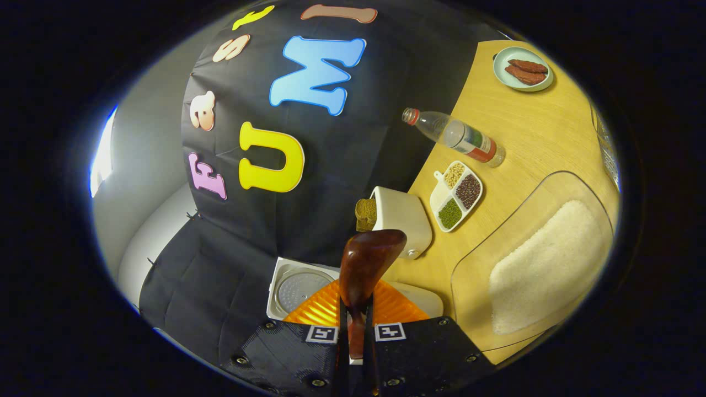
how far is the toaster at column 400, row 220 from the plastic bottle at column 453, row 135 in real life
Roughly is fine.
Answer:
27 centimetres.
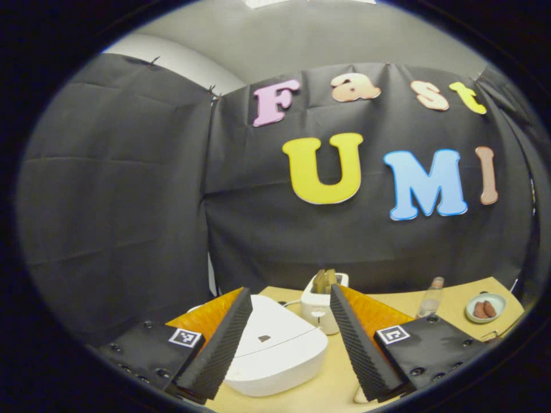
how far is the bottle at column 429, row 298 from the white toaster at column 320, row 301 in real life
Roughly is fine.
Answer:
31 centimetres.
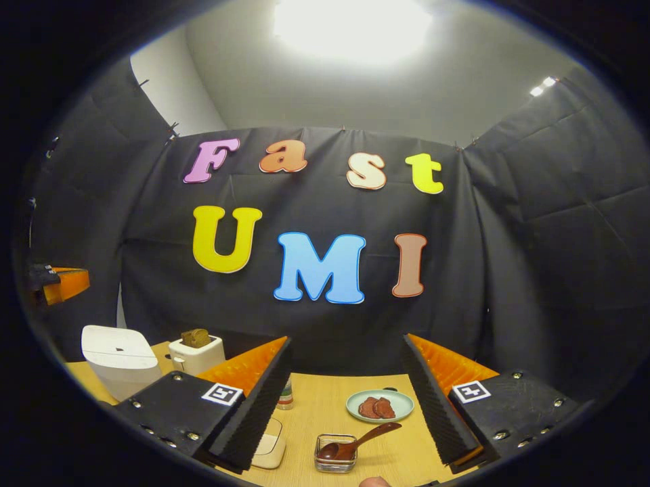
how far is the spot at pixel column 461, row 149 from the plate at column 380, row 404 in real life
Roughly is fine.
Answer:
159 centimetres.
